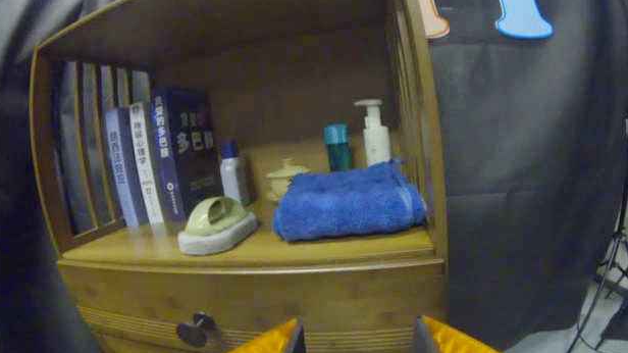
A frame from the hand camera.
Prompt: Guess how far the dark round knob at (198, 330) is from the lens. [inches] Return JSON.
Response: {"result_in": 12.2}

Prompt: Guess how far the wooden cabinet at (270, 297) is from the lens. [inches] Return JSON.
Response: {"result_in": 12.6}

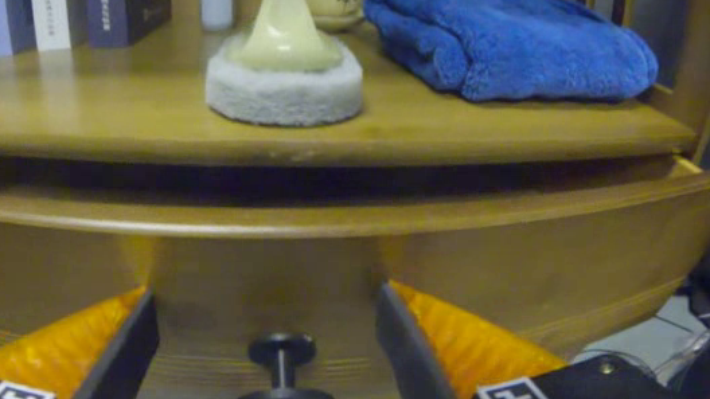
Prompt: Guess how far the drawer at (264, 259) is from the lens. [inches] Return JSON.
Response: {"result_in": 5.5}

Prompt: Guess how far the folded blue towel at (513, 38) is from the lens. [inches] Return JSON.
Response: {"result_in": 8.3}

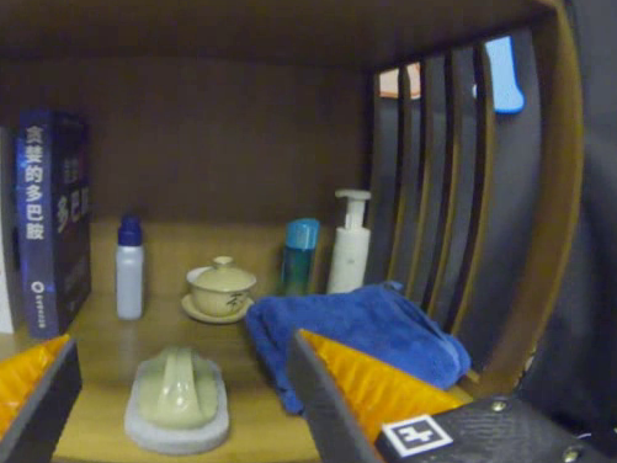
Prompt: Guess how far the small white bottle at (127, 269) is from the lens. [inches] Return JSON.
Response: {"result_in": 16.4}

Prompt: Guess how far the saucer at (217, 315) is from the lens. [inches] Return JSON.
Response: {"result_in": 17.8}

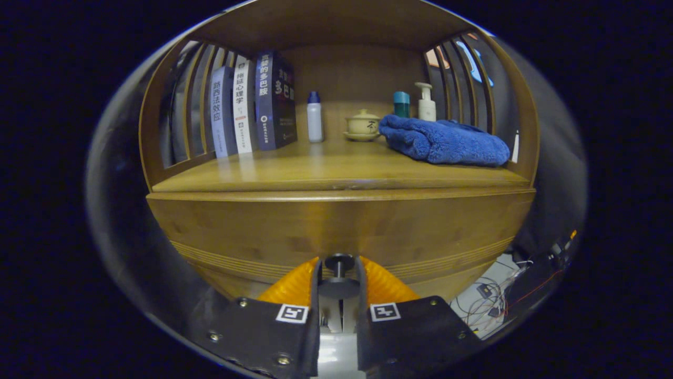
Prompt: Guess how far the countertop at (336, 171) is from the lens. [inches] Return JSON.
Response: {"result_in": 5.8}

Prompt: Guess how far the blue towel at (444, 141) is from the lens. [inches] Return JSON.
Response: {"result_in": 6.0}

